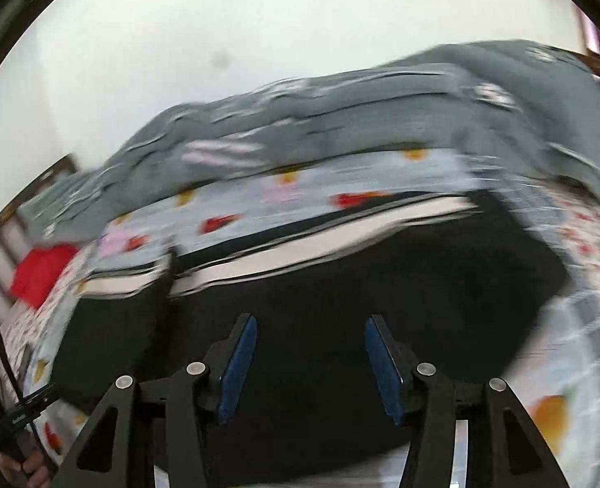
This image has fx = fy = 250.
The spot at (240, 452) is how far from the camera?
That's 0.142 m.

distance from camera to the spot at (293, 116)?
0.421 m from the camera.

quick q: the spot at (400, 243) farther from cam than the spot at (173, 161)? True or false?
False.

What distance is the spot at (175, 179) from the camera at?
Somewhere near 0.516 m.

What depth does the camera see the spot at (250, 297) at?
Roughly 0.253 m from the viewpoint.

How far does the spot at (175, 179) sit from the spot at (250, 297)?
The distance is about 0.407 m.

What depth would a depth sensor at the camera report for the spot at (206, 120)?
It's about 0.478 m away.

